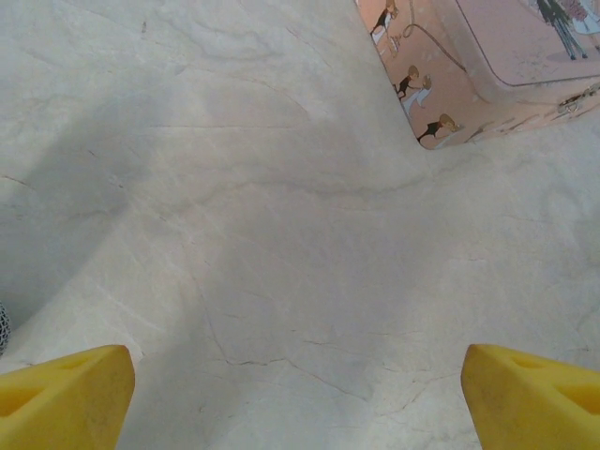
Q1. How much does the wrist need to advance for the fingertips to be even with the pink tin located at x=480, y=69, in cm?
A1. 19.9 centimeters

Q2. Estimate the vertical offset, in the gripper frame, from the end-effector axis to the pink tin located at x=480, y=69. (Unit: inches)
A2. 2.3 inches up

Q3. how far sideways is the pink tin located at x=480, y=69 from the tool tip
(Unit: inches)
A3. 4.9 inches to the right

